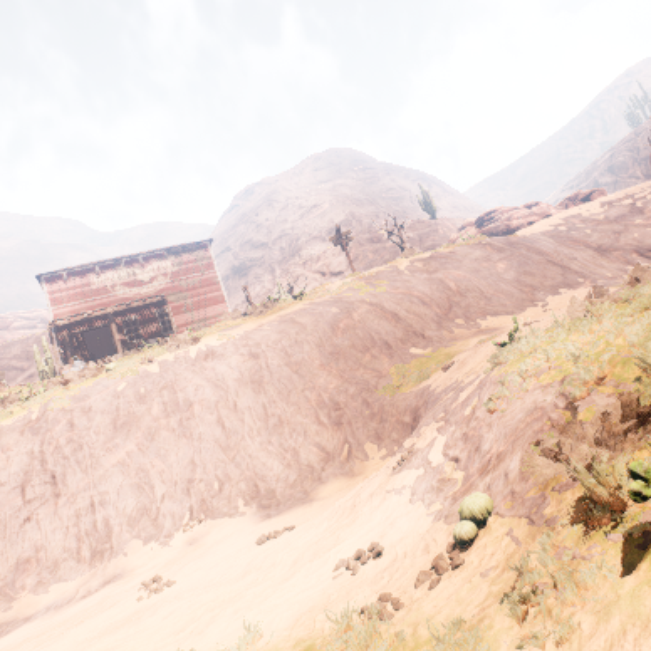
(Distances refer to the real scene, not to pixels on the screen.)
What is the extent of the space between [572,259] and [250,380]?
1637 centimetres

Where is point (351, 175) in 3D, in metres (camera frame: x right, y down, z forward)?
(3.83, -21.55, 74.15)

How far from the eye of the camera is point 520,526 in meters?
5.23

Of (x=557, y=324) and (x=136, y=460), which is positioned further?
(x=136, y=460)

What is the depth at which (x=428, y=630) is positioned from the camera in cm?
446

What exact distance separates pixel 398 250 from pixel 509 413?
41.9m

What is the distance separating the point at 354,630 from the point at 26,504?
13268 millimetres

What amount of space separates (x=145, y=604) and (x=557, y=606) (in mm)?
8174

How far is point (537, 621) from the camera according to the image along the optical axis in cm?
382

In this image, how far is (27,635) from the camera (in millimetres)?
11206

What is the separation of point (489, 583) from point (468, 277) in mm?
17787

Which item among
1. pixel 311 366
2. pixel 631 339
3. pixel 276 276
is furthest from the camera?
pixel 276 276

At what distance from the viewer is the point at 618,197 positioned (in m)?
31.8

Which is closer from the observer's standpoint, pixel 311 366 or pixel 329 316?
pixel 311 366

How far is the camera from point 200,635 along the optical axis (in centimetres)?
731

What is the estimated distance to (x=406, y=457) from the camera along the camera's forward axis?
31.9 ft

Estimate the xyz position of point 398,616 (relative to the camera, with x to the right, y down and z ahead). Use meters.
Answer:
(0.72, 2.73, 5.42)

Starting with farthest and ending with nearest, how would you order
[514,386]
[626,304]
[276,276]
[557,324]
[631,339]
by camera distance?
[276,276]
[557,324]
[626,304]
[514,386]
[631,339]

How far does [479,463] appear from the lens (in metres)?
7.16

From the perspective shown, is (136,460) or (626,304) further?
(136,460)

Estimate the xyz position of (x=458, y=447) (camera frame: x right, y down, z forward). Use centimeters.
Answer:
(203, 178, 817)

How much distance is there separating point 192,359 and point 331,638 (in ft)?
47.0

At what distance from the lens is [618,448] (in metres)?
4.59
